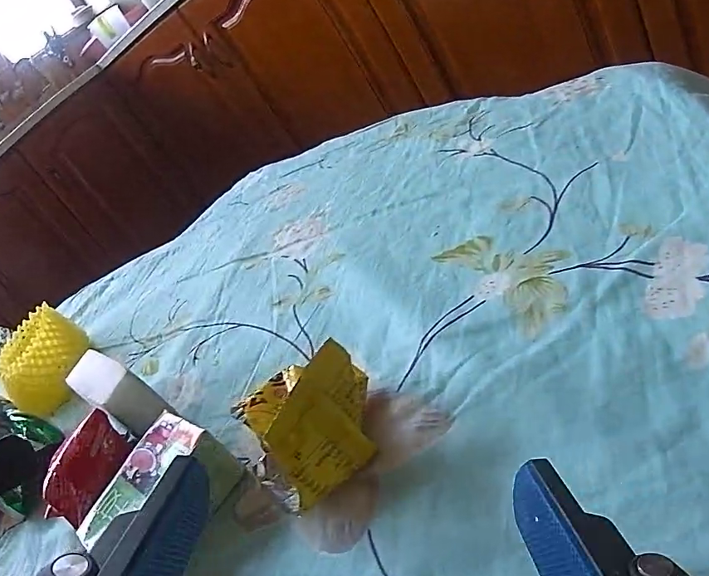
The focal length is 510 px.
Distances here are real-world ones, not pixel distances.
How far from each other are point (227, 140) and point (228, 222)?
3.009ft

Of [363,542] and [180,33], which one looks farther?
[180,33]

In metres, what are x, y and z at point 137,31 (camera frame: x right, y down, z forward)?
(-0.562, -0.682, 1.130)

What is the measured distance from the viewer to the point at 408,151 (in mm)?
398

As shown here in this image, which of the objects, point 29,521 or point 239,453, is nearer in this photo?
point 239,453

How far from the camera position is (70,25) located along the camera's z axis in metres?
1.68

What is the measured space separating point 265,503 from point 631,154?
0.869 ft

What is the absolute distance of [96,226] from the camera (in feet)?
4.41

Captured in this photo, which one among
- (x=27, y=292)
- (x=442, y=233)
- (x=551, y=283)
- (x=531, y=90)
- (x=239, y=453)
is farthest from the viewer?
(x=27, y=292)

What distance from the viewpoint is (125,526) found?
0.285 ft

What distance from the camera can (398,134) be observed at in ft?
1.94

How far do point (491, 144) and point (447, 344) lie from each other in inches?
6.97

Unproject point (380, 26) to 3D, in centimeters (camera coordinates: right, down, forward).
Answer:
(4.8, -49.3, 87.4)

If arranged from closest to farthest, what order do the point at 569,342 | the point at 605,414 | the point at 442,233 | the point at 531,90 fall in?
the point at 605,414 → the point at 569,342 → the point at 442,233 → the point at 531,90

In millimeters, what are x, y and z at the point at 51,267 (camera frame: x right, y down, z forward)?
(-841, -71, 1242)

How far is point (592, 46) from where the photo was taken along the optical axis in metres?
0.71

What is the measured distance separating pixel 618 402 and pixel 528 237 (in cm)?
11.3

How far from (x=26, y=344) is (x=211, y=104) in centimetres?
97.2

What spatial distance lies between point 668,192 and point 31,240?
1.43 meters

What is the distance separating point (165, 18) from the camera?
1.06 meters

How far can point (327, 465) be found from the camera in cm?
18.8

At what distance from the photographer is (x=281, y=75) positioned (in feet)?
3.52
